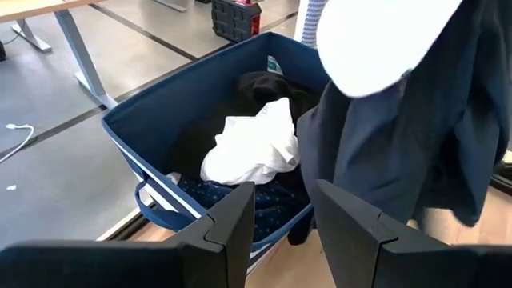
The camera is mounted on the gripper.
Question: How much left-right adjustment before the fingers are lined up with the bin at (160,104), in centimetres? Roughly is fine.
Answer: left: 17

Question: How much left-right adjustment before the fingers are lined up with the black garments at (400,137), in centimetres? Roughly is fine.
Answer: right: 9

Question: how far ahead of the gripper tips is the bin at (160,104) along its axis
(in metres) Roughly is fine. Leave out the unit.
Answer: 0.31

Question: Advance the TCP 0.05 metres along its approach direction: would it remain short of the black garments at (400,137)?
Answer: yes

